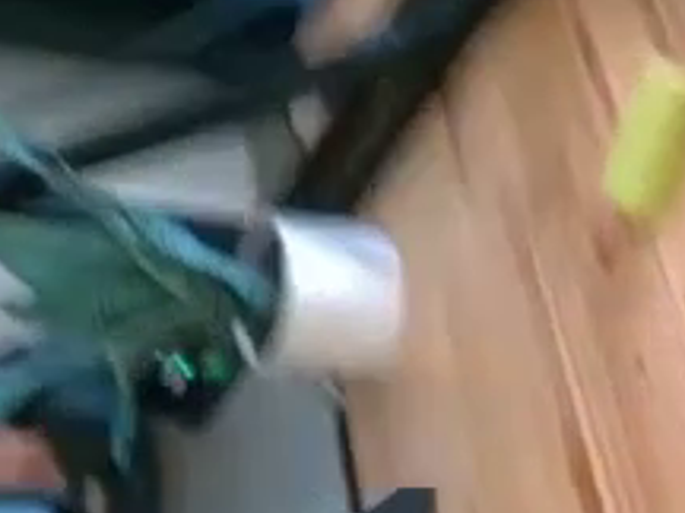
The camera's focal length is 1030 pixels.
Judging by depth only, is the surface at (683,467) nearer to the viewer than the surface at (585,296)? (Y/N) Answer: Y
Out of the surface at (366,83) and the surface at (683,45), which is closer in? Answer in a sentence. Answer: From the camera's viewpoint, the closer of the surface at (366,83) and the surface at (683,45) is the surface at (683,45).
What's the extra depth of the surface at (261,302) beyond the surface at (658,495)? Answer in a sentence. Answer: The front-to-back separation from the surface at (658,495) back to the surface at (261,302) is 208 mm.
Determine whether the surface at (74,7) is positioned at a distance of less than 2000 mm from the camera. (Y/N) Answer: N
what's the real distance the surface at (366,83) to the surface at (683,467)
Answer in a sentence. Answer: The direct distance between the surface at (366,83) and the surface at (683,467) works out to 308 mm.
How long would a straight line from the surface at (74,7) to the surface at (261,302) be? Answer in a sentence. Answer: As the crow flies, the surface at (74,7) to the surface at (261,302) is 2355 mm.
